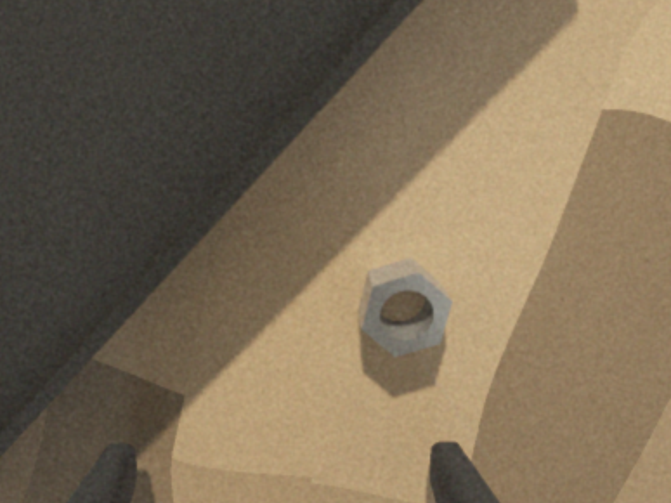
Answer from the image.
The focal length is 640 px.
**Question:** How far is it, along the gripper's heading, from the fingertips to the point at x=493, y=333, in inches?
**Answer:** Still 0.2 inches.

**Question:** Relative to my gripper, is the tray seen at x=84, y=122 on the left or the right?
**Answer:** I'd say left.

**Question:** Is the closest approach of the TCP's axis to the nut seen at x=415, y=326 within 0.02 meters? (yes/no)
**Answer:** No.

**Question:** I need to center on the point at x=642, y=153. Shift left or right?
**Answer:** The answer is right.

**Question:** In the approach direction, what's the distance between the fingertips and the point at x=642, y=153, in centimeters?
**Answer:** Still 0.6 centimeters.

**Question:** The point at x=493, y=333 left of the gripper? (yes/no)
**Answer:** No.

